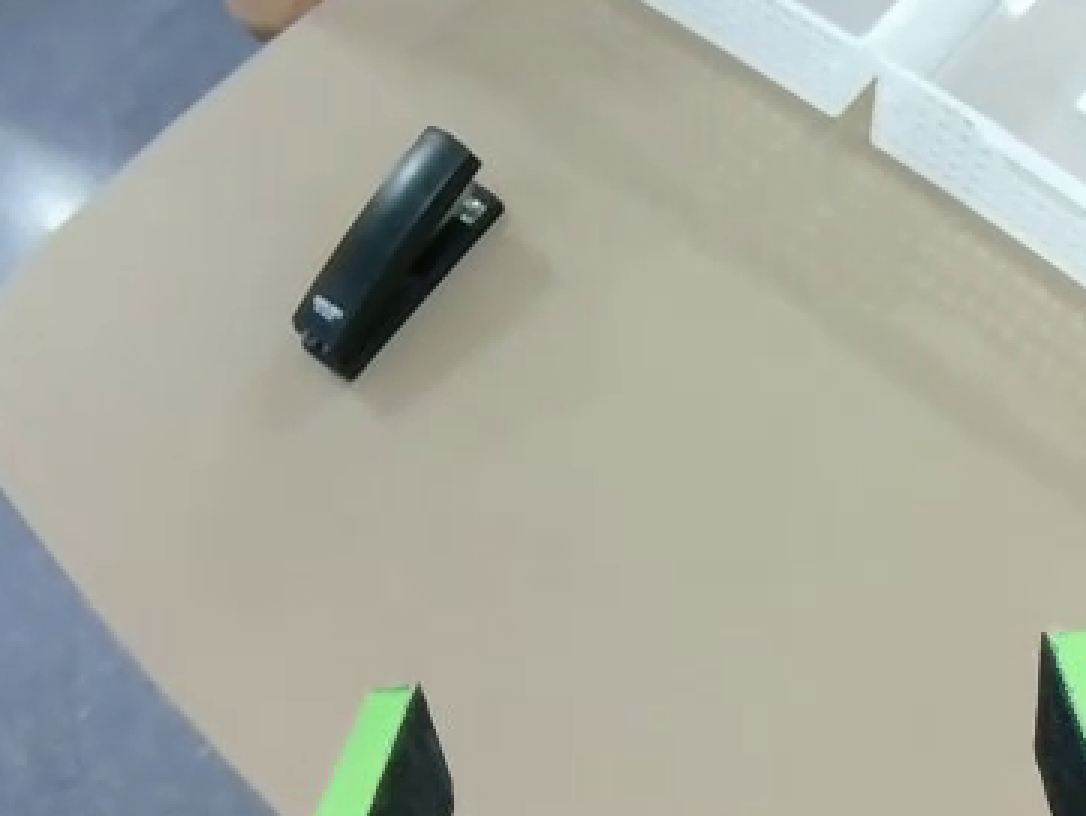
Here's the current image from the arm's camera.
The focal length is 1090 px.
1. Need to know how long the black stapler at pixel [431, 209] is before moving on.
approx. 11.6 cm
